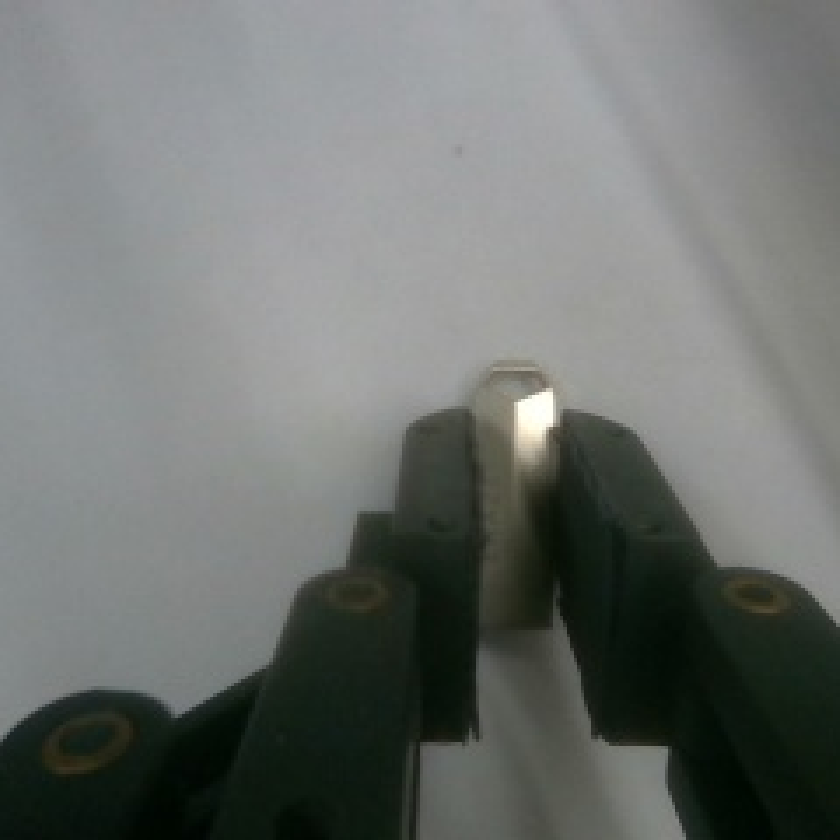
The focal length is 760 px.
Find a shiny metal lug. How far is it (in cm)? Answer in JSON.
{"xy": [512, 502], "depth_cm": 9.9}
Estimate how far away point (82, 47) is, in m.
0.123
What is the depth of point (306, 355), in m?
0.115
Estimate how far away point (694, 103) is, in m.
0.127
